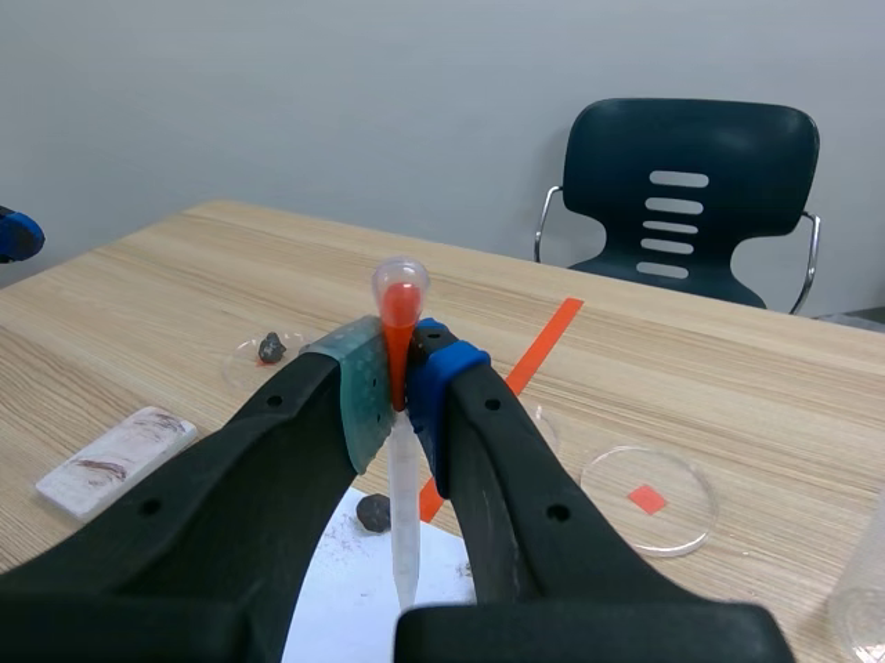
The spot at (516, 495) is 26.6 cm above the tabletop.
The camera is 32.0 cm above the tabletop.
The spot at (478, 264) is 0.0 cm above the tabletop.
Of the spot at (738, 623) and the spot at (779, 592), the spot at (738, 623) is higher.
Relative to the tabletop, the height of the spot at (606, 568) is 26.9 cm.
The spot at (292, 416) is 26.7 cm above the tabletop.
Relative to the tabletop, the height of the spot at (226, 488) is 27.0 cm.
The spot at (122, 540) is 27.5 cm above the tabletop.
